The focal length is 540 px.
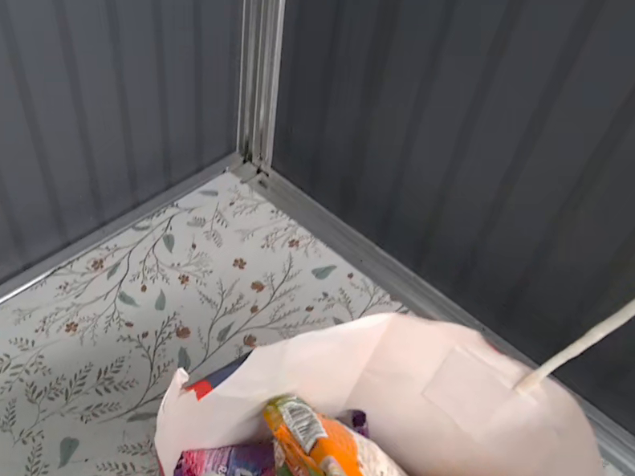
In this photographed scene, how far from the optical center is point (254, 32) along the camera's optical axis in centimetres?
72.9

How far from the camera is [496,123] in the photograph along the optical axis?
1.928 feet

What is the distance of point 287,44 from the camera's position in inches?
28.68

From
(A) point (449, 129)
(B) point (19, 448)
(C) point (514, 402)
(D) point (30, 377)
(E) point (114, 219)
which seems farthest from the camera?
(E) point (114, 219)

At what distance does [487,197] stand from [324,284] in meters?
0.180

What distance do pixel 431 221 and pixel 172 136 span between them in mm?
334

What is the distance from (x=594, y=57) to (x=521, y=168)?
103 mm

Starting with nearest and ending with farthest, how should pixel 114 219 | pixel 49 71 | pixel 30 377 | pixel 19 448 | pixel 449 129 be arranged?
pixel 19 448, pixel 30 377, pixel 49 71, pixel 449 129, pixel 114 219

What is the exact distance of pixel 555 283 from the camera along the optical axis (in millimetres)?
615

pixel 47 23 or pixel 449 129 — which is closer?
pixel 47 23

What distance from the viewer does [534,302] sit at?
0.639 m

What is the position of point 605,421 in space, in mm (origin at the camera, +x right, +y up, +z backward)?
(283, -182, -627)

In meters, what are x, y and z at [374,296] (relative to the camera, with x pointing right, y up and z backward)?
(0.058, -0.065, -0.648)

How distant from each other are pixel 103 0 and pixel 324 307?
0.380m

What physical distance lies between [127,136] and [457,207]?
0.386m

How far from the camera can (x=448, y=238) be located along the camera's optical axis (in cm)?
68.0

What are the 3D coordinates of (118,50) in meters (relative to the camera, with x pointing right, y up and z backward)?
(-0.218, 0.192, -0.590)

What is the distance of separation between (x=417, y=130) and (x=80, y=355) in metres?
0.426

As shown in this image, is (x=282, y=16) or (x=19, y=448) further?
(x=282, y=16)

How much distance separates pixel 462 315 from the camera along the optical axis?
2.276 ft

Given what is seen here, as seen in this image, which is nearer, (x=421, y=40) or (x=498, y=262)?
(x=421, y=40)

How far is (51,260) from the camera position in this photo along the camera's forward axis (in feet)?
2.006

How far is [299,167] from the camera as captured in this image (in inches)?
31.81
